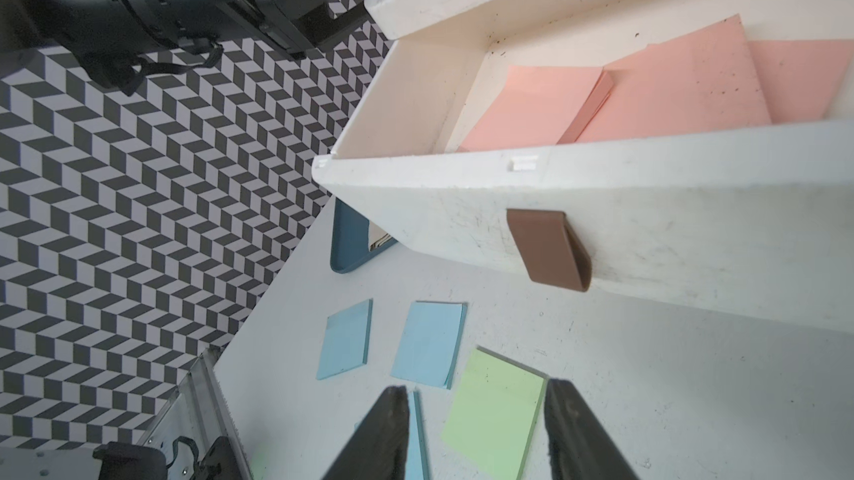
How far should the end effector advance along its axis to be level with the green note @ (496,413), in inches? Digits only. 4.5
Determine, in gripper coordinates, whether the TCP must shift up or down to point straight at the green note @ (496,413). down
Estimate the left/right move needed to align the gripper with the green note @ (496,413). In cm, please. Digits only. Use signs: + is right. +3.3
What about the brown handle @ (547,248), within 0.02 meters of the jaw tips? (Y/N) N
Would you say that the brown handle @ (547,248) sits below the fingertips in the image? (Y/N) N
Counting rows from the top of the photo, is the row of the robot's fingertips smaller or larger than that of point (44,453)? smaller
